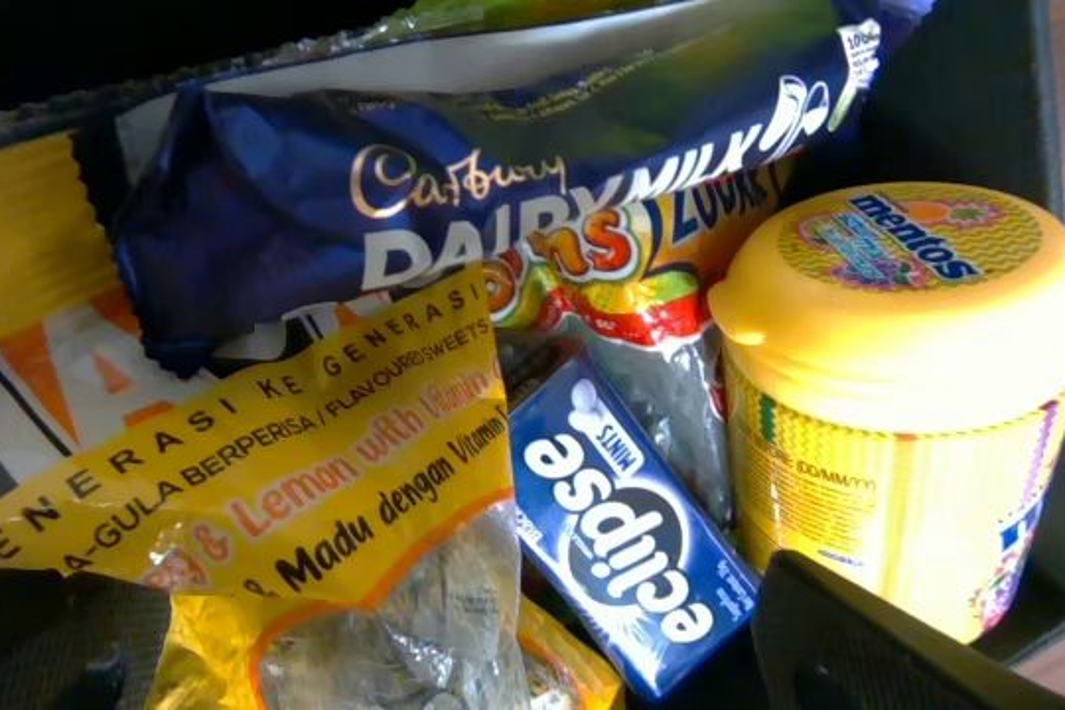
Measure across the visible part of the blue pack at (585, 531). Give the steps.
Actual span ≈ 3.4 cm
Edge pixels: (539, 567), (668, 470)
Span in pixels = sqrt((668 - 539)^2 + (567 - 470)^2) = 161 px
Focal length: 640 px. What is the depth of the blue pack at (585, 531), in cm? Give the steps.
Distance from the camera = focal length * actual span / span in pixels = 640 * 3.4 / 161 = 13.5 cm
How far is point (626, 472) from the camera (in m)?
0.134
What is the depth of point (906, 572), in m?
0.118
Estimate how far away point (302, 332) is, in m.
0.097
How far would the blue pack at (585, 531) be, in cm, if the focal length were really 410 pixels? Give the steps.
Distance from the camera = focal length * actual span / span in pixels = 410 * 3.4 / 161 = 8.7 cm
